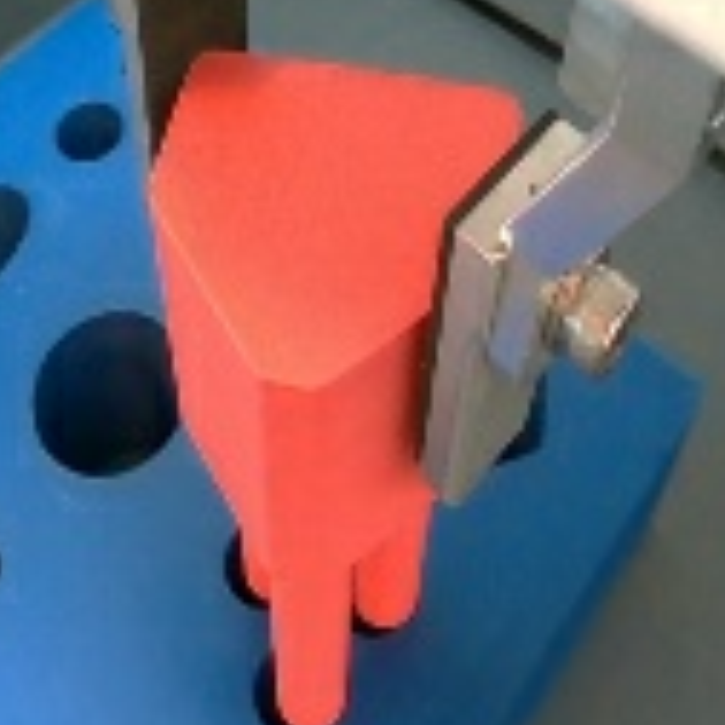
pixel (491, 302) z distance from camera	11.0 centimetres
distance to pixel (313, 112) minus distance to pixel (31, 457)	-8.4 centimetres
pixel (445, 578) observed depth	21.4 centimetres
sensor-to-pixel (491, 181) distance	11.3 centimetres
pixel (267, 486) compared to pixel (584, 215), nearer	pixel (584, 215)
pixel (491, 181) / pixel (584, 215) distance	1.2 centimetres
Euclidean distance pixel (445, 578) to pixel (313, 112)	10.3 centimetres
